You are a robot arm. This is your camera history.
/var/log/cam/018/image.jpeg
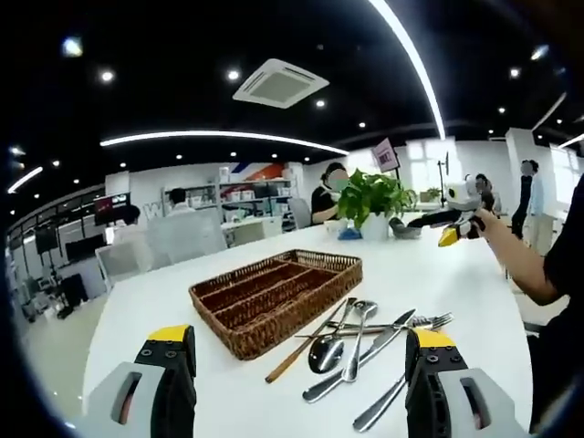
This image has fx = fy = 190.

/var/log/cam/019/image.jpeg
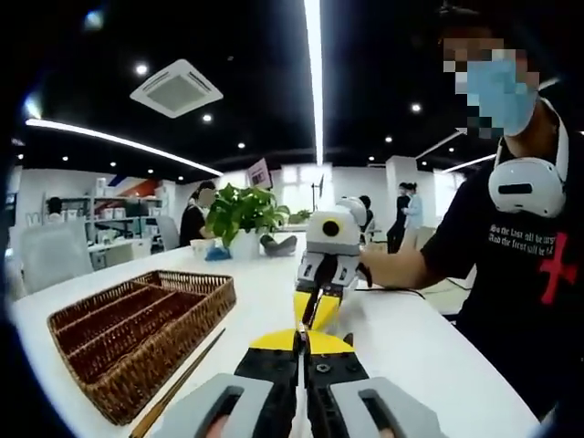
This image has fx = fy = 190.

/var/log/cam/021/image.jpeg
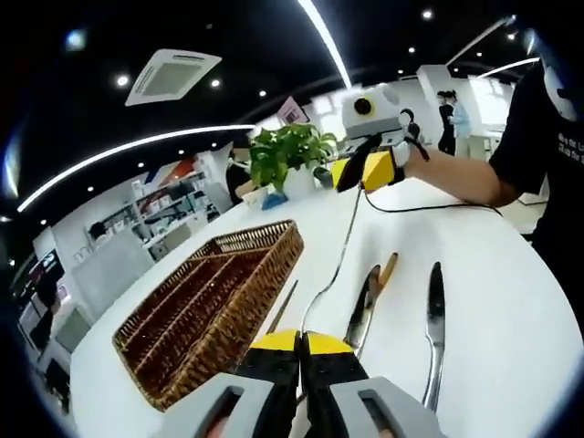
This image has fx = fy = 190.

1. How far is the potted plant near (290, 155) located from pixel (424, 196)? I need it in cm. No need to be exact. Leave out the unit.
46
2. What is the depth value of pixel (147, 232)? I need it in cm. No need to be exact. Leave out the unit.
315
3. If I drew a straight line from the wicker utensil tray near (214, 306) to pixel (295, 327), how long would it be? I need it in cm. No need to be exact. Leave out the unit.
13
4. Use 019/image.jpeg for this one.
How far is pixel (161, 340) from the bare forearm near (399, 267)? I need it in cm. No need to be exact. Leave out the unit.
43
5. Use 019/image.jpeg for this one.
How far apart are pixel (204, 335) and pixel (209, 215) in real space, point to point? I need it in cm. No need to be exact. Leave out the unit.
58
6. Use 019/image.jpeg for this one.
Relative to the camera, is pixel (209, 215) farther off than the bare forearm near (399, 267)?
Yes.
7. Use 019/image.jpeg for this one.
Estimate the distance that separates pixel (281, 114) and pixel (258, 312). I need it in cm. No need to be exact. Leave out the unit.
329
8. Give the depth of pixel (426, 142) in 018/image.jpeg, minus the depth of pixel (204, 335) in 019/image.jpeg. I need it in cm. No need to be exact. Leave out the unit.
352
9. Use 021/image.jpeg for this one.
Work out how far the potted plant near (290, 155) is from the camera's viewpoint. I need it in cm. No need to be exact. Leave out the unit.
64
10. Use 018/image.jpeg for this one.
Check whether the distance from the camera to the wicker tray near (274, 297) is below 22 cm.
No.
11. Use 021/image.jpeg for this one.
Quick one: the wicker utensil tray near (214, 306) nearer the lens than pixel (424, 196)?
Yes.
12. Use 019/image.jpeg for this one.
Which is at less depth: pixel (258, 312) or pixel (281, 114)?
pixel (258, 312)
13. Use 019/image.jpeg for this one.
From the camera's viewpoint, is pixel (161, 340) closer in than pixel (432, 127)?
Yes.
